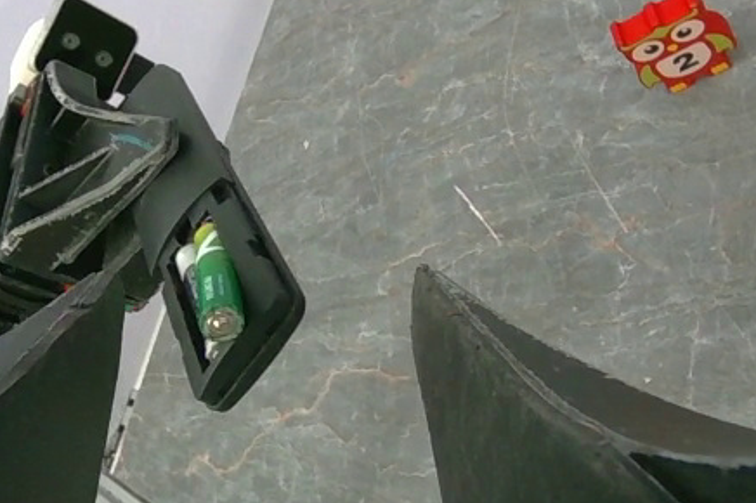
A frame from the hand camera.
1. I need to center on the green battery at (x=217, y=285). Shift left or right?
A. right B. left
B
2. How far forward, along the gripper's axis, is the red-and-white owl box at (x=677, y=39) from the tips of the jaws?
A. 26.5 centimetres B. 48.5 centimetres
A
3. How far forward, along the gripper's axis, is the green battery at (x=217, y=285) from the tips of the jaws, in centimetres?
1.8 centimetres.
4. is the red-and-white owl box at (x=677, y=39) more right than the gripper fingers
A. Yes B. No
A
